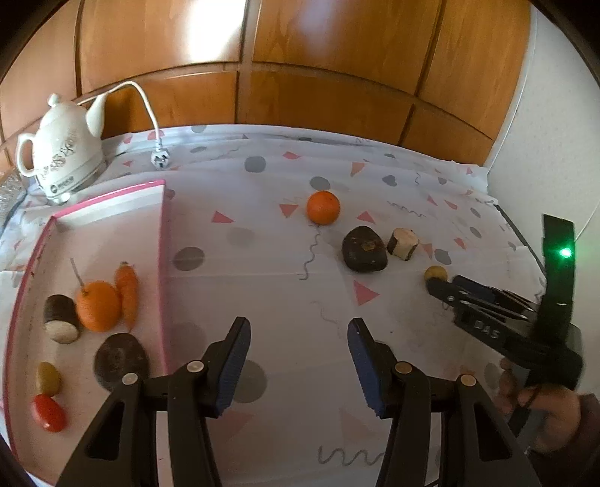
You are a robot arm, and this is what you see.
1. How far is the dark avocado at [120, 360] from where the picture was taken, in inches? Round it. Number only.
4
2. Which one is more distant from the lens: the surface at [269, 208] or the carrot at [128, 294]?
surface at [269, 208]
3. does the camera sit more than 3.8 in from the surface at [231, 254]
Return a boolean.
true
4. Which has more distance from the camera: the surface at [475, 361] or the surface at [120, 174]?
surface at [120, 174]
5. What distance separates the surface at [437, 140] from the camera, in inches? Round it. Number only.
18
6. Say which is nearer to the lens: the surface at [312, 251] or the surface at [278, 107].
surface at [312, 251]
